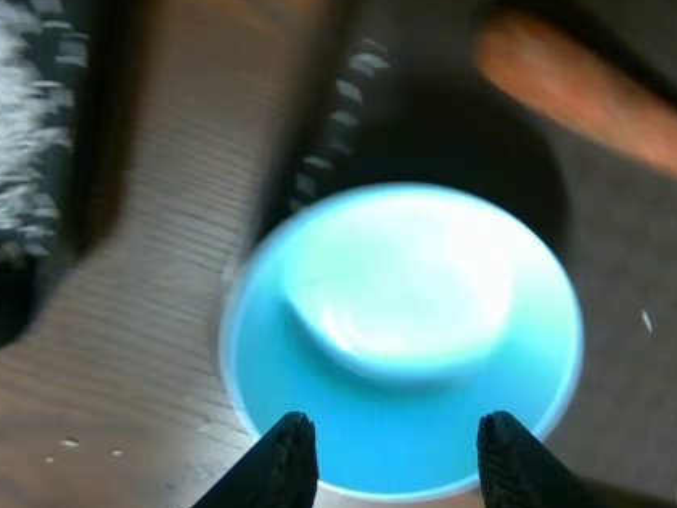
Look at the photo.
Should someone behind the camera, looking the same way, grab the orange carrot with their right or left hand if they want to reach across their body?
Left.
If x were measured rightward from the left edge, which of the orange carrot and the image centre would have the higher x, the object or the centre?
The object.
